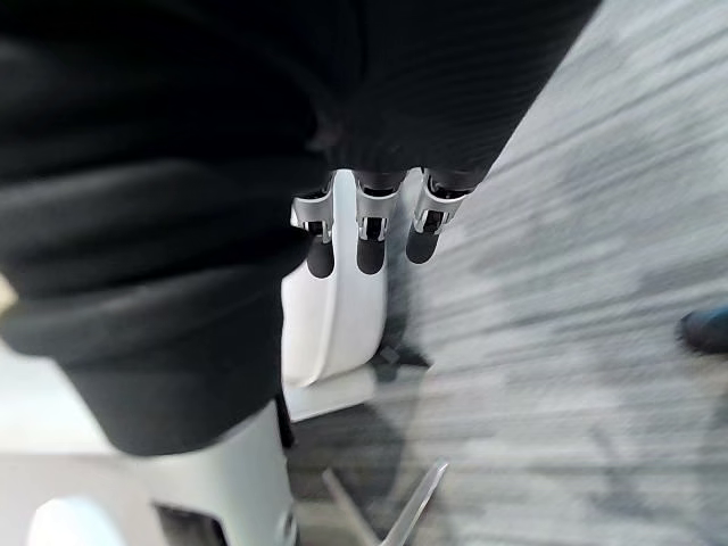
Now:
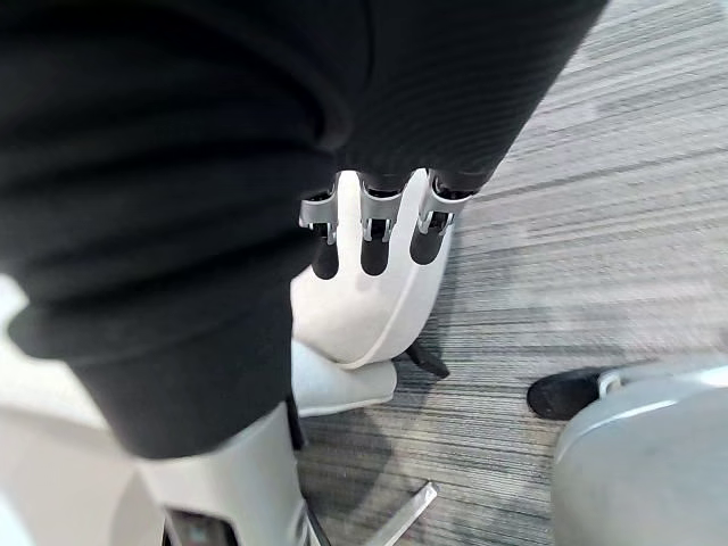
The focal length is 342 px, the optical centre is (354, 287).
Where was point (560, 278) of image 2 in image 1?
[501, 265]
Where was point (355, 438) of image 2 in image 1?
[378, 431]
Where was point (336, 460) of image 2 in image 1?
[367, 452]
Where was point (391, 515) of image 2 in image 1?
[415, 492]
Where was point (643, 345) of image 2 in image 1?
[578, 308]
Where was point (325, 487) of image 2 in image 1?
[364, 476]
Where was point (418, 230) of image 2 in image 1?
on the gripper
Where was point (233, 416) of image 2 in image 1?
on the gripper
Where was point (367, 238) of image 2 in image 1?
on the gripper
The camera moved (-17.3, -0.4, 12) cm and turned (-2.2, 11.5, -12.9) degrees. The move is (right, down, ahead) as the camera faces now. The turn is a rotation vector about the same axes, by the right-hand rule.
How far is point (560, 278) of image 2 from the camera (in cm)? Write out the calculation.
Same point in image 1: (501, 265)
Lens distortion: small
With the camera's turn undone = (501, 265) rotated by (2.2, -11.5, 12.9) degrees = (428, 278)
Disparity in x = 428 - 560 = -132 px
Pixels from centre = 428 - 354 = 74 px
Depth = (focal length * move right - pixels from centre * move ahead) / disparity = (342 * (-17.3) - 74 * 12) / (-132) = (-5916.6 - 888) / (-132) = -6804.6 / (-132) = 51.6 cm
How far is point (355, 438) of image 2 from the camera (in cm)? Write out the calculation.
Same point in image 1: (378, 431)
Lens distortion: small
With the camera's turn undone = (378, 431) rotated by (2.2, -11.5, 12.9) degrees = (278, 412)
Disparity in x = 278 - 355 = -77 px
Pixels from centre = 278 - 354 = -76 px
Depth = (focal length * move right - pixels from centre * move ahead) / disparity = (342 * (-17.3) - (-76) * 12) / (-77) = (-5916.6 - (-912)) / (-77) = -5004.6 / (-77) = 65.0 cm
